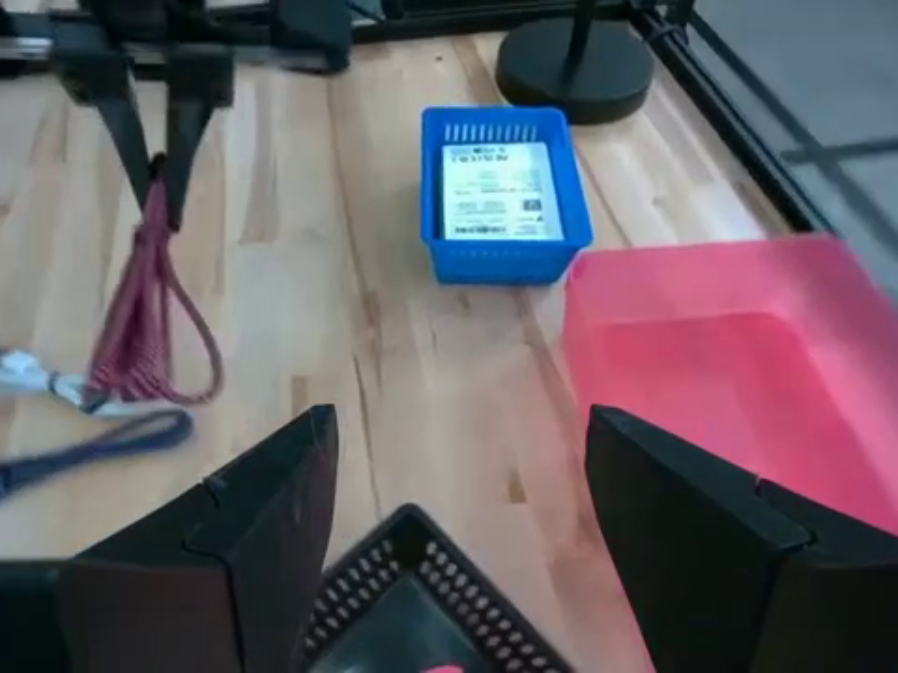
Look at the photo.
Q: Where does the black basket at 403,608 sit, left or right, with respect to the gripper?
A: Left
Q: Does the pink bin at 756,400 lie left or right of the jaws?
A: Right
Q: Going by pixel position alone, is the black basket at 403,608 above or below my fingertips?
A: Below
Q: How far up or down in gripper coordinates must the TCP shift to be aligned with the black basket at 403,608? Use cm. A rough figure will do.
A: Down 19 cm
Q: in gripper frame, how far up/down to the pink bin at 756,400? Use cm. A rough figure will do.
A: Down 12 cm
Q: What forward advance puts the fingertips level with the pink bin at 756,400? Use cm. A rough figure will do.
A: 26 cm
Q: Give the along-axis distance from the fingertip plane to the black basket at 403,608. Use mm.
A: 151 mm
